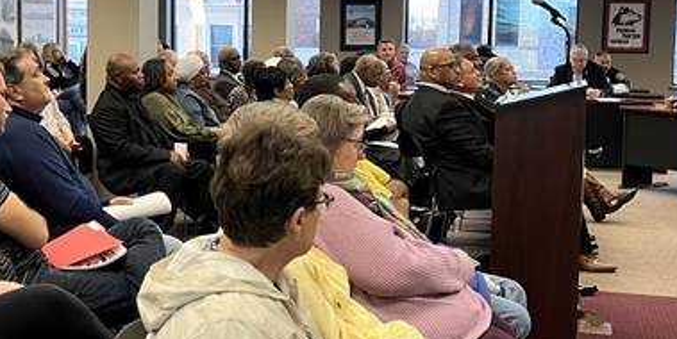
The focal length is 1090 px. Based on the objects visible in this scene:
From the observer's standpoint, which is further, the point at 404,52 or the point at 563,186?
the point at 404,52

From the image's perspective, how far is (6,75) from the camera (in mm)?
3814

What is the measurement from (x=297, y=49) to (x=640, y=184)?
22.4 feet

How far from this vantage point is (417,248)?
302 cm

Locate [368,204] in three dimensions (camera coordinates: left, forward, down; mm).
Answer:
(-90, 3284, 105)

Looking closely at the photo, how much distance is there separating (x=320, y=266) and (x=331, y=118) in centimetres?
77

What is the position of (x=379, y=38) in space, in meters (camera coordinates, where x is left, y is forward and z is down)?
(-0.58, 15.55, -1.87)

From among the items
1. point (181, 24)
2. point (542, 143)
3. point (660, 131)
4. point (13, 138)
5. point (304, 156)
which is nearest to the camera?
point (304, 156)

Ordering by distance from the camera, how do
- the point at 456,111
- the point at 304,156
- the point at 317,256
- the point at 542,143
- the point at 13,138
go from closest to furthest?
the point at 304,156
the point at 317,256
the point at 13,138
the point at 542,143
the point at 456,111

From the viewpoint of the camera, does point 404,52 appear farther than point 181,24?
No

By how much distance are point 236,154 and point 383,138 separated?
17.2 ft

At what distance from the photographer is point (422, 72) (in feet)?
20.1

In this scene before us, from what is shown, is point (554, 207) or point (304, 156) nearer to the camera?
point (304, 156)

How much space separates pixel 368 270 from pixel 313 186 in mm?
1098

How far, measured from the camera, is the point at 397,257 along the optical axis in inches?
114

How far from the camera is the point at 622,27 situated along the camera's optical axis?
1474cm

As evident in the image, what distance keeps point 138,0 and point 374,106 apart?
1.89m

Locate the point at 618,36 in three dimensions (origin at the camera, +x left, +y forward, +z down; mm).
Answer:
(-3723, 14751, -1774)

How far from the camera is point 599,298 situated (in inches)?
225

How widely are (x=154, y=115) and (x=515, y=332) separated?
3.57 meters

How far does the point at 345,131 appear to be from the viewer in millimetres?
3173

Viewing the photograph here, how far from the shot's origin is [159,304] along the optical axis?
1.69 meters

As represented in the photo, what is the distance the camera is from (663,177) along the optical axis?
11.2 meters
